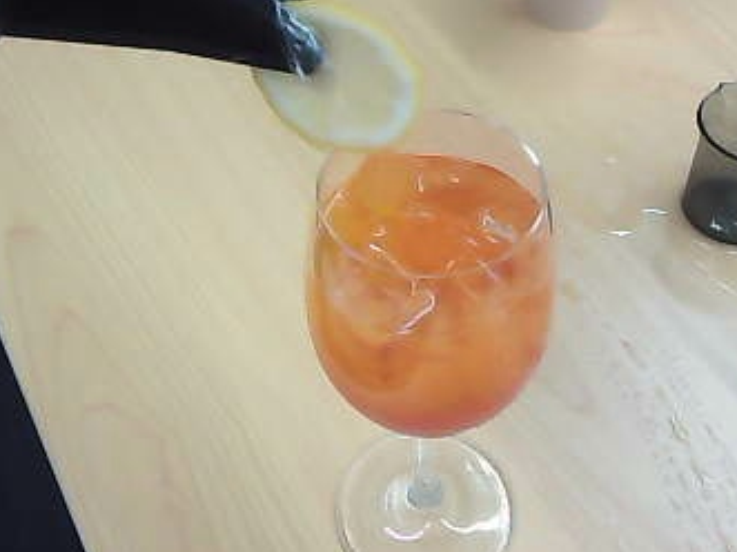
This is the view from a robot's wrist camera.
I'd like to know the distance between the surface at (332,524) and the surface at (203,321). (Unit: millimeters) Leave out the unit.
126
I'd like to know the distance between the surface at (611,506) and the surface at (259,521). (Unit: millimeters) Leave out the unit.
148
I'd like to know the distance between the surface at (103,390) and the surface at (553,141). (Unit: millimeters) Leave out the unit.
278
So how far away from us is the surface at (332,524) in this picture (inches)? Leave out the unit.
17
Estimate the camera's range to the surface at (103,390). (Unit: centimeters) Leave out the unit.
48
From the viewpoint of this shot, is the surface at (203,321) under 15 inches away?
nope
